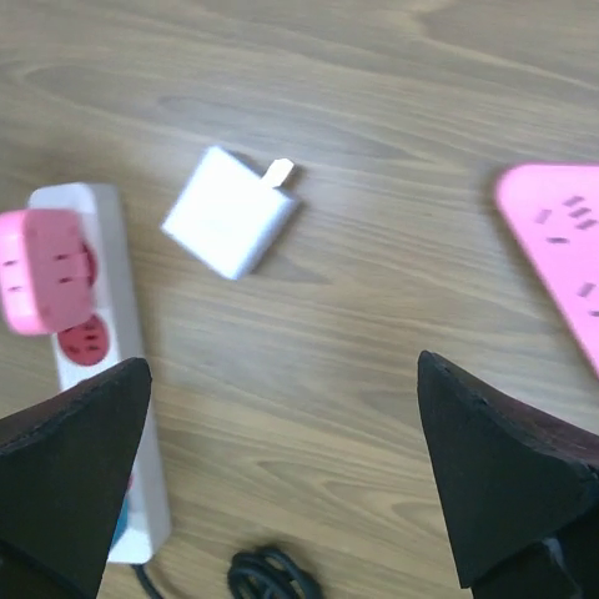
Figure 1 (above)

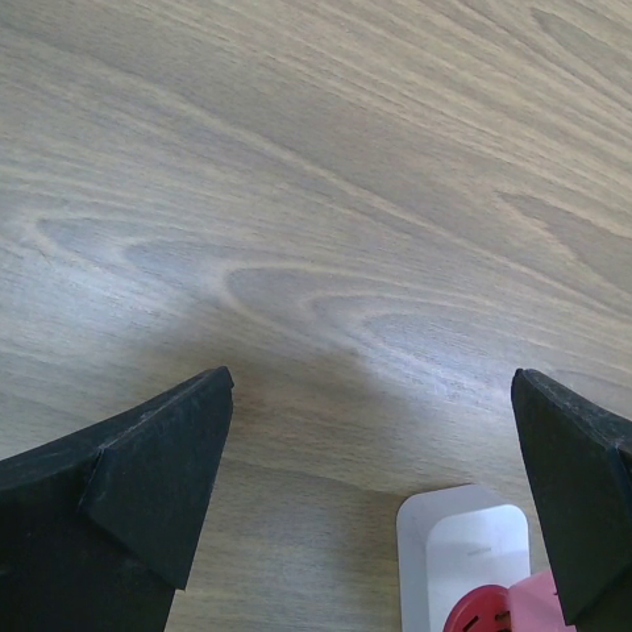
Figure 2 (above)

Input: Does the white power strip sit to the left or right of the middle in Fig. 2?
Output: Right
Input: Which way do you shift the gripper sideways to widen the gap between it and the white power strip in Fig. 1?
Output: Right
